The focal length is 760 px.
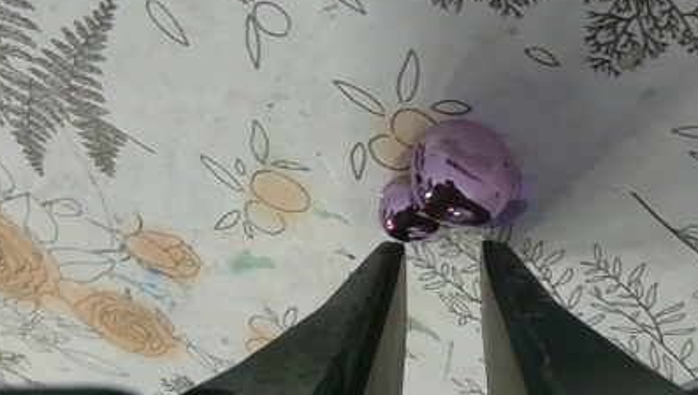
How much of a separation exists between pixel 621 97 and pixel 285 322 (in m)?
0.107

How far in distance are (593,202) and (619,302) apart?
2.8 cm

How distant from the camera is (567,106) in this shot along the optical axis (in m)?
0.122

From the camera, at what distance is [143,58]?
0.147m

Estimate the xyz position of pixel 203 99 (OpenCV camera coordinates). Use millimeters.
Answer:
(-27, -19, 149)

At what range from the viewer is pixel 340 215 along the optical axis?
159 mm

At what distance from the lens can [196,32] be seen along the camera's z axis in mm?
138

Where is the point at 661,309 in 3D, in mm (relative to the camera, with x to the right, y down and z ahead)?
(63, 23, 148)

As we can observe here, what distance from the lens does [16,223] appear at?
200 millimetres

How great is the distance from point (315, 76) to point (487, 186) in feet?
0.119

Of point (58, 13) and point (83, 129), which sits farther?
point (83, 129)

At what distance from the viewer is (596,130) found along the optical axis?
12.4 centimetres

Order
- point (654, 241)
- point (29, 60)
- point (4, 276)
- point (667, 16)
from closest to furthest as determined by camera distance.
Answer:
point (667, 16) → point (654, 241) → point (29, 60) → point (4, 276)

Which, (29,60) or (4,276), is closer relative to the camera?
(29,60)

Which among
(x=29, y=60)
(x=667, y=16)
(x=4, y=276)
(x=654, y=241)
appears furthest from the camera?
(x=4, y=276)

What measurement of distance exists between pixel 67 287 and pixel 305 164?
0.313 ft

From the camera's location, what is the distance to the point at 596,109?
121 mm

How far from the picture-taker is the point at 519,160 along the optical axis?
0.134m

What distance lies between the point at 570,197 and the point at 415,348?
0.211 ft

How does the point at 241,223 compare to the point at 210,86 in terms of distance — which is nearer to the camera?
the point at 210,86

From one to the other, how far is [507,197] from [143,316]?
118mm

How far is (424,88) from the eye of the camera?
0.426 ft

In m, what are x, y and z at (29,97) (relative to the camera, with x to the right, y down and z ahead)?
(-0.065, -0.021, 0.165)
